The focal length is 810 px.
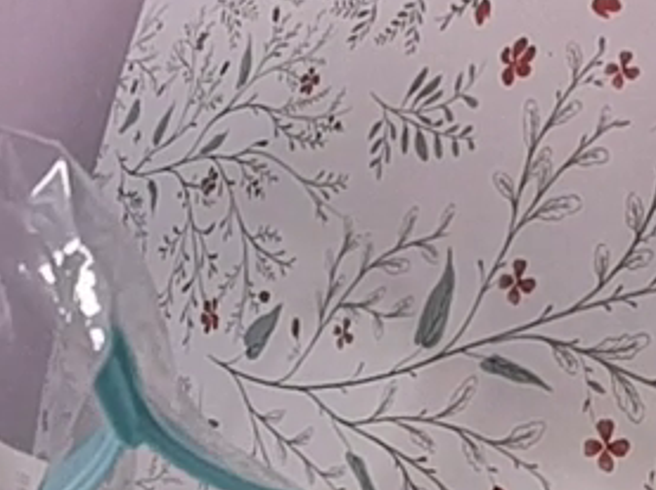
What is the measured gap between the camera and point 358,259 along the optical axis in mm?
320

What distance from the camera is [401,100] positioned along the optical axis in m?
0.320

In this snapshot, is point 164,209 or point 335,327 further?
point 164,209

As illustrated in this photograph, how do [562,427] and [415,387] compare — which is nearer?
[562,427]

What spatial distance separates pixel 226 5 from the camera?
0.470 metres

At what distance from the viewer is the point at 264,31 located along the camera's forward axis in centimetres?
42.4

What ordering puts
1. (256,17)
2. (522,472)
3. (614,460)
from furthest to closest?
(256,17), (522,472), (614,460)

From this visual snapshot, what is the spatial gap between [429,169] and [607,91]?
7.9 cm

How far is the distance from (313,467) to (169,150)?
0.244m

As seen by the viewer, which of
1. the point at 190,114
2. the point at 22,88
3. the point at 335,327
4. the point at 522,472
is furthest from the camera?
the point at 22,88

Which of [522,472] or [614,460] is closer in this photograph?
[614,460]

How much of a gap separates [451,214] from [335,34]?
127 millimetres

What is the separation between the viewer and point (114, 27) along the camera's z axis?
0.632 metres

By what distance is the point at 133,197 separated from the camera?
0.519 meters

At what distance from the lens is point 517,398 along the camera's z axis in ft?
0.797

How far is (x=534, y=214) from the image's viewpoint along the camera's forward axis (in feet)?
0.833

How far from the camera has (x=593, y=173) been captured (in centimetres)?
23.8

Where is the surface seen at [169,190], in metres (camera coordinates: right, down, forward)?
(-0.094, -0.033, 0.477)

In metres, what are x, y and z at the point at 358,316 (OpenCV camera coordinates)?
(0.012, 0.028, 0.313)

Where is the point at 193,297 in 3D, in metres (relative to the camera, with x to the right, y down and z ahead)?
(-0.072, 0.027, 0.424)

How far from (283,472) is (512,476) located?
12.2 cm

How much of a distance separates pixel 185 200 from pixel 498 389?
0.257m

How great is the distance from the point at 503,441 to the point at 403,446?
0.045 meters
